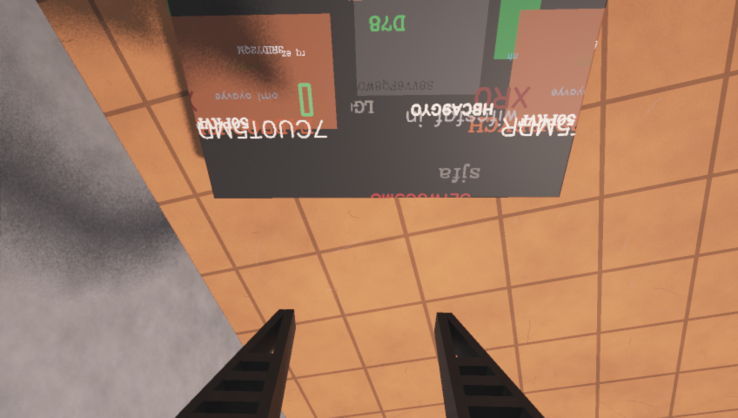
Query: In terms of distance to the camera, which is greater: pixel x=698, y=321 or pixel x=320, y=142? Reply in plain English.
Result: In this photo, of pixel x=698, y=321 and pixel x=320, y=142, the more distant one is pixel x=698, y=321.
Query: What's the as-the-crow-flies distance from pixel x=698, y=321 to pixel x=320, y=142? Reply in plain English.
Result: The Euclidean distance from pixel x=698, y=321 to pixel x=320, y=142 measures 28.9 centimetres.
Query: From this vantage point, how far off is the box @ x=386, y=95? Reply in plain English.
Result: Seen from the camera, the box @ x=386, y=95 lies at a depth of 19.0 centimetres.
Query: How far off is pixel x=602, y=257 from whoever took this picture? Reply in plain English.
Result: The camera is separated from pixel x=602, y=257 by 27.3 centimetres.
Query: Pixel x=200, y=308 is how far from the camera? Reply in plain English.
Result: From the viewpoint of this photo, pixel x=200, y=308 is 89.6 centimetres away.
